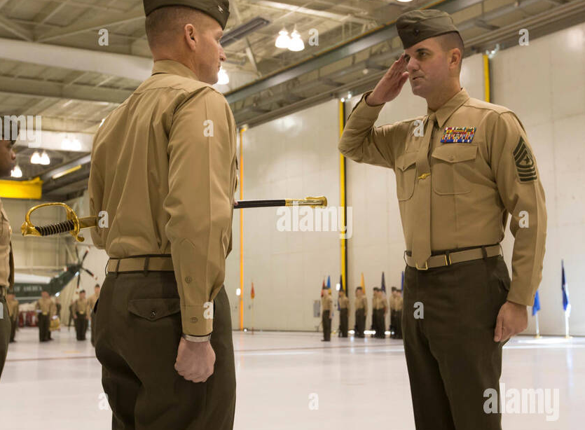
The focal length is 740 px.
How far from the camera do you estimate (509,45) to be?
19.3 m

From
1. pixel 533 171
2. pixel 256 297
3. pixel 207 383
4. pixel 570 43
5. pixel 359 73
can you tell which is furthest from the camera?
pixel 256 297

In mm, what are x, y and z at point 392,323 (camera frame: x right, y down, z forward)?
(2763, 3004, 20331)

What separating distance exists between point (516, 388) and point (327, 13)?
1395 centimetres

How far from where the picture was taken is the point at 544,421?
535 centimetres

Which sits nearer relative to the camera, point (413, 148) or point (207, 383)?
point (207, 383)

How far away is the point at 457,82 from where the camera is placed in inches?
110

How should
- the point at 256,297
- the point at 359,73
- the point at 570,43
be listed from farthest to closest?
the point at 256,297 → the point at 359,73 → the point at 570,43

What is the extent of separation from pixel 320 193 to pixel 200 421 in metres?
22.3

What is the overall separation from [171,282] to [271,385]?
6636 mm

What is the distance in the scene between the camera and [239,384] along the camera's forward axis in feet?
27.8

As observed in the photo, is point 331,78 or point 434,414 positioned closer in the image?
point 434,414

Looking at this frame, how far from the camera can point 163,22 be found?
87.1 inches

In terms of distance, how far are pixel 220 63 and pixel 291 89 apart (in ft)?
70.8

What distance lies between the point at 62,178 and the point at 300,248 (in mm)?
13816

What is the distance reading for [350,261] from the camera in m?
23.3

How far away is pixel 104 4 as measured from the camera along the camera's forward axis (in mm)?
18570

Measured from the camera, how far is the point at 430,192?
2.62 m

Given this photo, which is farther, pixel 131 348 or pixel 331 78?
pixel 331 78

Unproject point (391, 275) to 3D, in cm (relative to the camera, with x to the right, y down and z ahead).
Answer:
(291, 177, 2160)

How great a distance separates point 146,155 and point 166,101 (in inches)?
6.1

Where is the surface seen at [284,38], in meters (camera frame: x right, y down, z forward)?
(-0.18, -3.80, 16.34)

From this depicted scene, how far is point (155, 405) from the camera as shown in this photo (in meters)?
1.86
